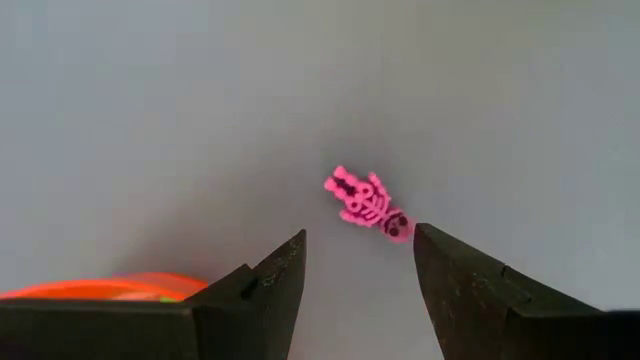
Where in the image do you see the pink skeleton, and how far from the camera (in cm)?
(369,204), 11.2 cm

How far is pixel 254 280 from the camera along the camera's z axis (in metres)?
0.067

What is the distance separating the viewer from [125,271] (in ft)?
0.417

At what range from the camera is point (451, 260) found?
77 mm

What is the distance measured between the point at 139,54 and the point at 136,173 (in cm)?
4.3

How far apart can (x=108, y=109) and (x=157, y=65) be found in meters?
0.025

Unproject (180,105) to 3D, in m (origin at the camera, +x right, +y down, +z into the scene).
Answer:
(-0.052, -0.029, 0.119)

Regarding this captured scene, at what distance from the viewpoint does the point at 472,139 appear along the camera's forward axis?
0.397 ft

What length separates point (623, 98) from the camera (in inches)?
4.70

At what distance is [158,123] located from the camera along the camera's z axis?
11.9 centimetres

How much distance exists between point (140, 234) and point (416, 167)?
0.109 m

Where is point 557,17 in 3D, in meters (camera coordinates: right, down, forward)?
(0.085, -0.060, 0.115)

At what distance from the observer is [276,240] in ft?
0.412

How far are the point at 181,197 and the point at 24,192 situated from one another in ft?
0.198

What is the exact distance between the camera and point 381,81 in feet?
0.387
